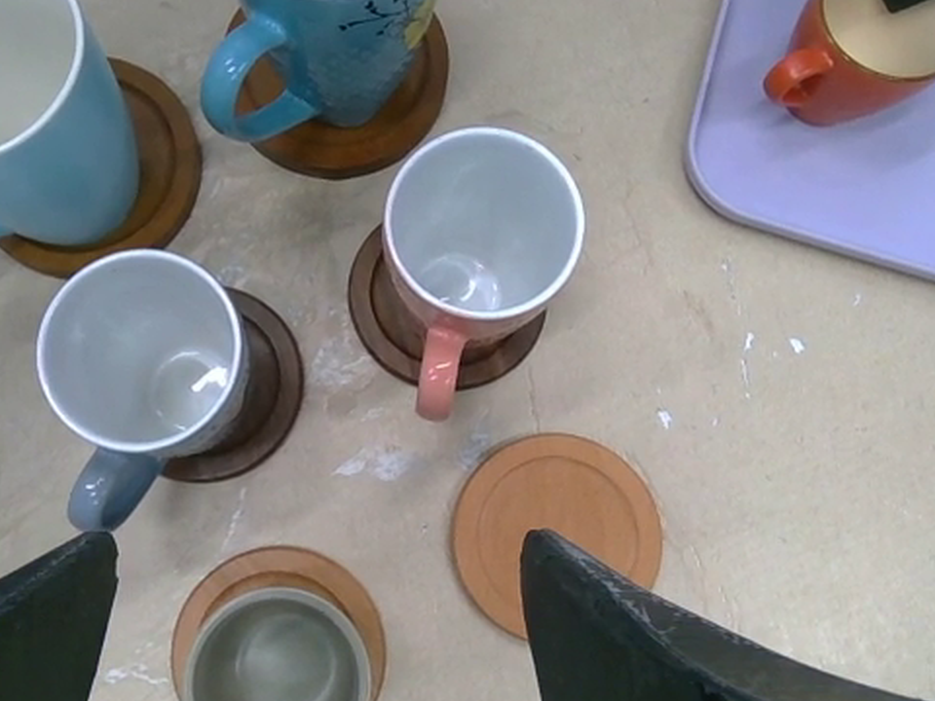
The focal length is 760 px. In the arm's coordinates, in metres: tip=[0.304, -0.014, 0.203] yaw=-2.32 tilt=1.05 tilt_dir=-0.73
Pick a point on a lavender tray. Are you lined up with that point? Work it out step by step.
Lavender tray: at (875, 189)
Where the gripper would land if it went straight down: (349, 569)
Offset right in the picture ≈ 0.248 m
Offset up in the picture ≈ 0.174 m
Picture right, in the arm's axes = (cos(yaw), sin(yaw)) = (cos(-2.32), sin(-2.32)) = (-0.681, -0.732)
Picture up, in the arm's axes = (-sin(yaw), cos(yaw)) = (0.732, -0.681)
Move = offset right × picture right + offset up × picture up = 0.248 × (-0.681, -0.732) + 0.174 × (0.732, -0.681) = (-0.042, -0.300) m
Goal = tip + move = (0.304, -0.014) + (-0.042, -0.300) = (0.262, -0.314) m
Length of the move = √((-0.042)² + (-0.300)²) = 0.303 m
Lined up (within 0.02 m)? 0.303 ≥ 0.02, so no
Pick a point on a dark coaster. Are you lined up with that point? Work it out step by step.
Dark coaster: at (277, 376)
Where the gripper would land if it went straight down: (349, 569)
Offset right in the picture ≈ -0.032 m
Offset up in the picture ≈ 0.083 m
Picture right, in the arm's axes = (cos(yaw), sin(yaw)) = (cos(-2.32), sin(-2.32)) = (-0.681, -0.732)
Picture up, in the arm's axes = (-sin(yaw), cos(yaw)) = (0.732, -0.681)
Move = offset right × picture right + offset up × picture up = -0.032 × (-0.681, -0.732) + 0.083 × (0.732, -0.681) = (0.083, -0.033) m
Goal = tip + move = (0.304, -0.014) + (0.083, -0.033) = (0.387, -0.047) m
Length of the move = √(0.083² + (-0.033)²) = 0.089 m
Lined up (within 0.02 m)? 0.089 ≥ 0.02, so no
